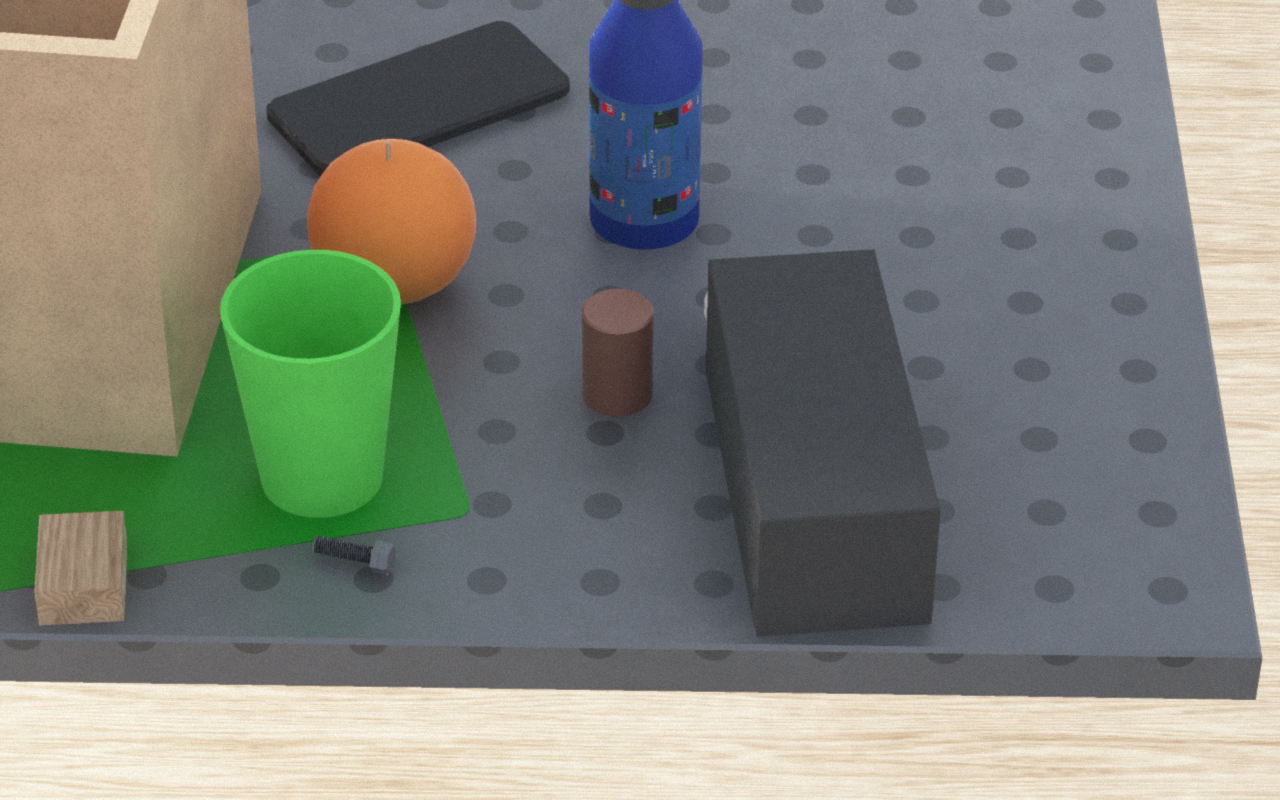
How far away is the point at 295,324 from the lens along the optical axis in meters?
1.640

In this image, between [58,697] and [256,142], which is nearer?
[256,142]

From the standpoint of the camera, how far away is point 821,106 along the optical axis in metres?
1.878

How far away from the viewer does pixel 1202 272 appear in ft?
10.553

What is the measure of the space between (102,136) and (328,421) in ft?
0.514

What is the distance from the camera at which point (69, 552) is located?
159.1cm

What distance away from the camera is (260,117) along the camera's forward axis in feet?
6.127

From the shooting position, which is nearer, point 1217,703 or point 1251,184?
point 1217,703

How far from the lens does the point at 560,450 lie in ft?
5.494

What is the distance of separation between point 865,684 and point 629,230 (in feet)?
0.975

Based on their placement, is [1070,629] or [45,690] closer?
[1070,629]

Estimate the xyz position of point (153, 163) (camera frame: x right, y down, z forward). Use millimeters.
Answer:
(-208, -101, 1573)

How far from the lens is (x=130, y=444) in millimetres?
1668

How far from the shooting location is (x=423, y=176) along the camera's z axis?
5.621 ft

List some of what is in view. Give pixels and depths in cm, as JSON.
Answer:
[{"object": "block", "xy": [81, 568], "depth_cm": 158.4}, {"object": "box", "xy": [820, 444], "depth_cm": 157.5}]

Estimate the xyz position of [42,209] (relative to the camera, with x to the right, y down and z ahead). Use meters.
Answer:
(-0.257, -0.082, 1.584)

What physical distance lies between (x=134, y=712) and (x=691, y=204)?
114.5 cm

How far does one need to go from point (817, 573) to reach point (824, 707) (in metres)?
1.260
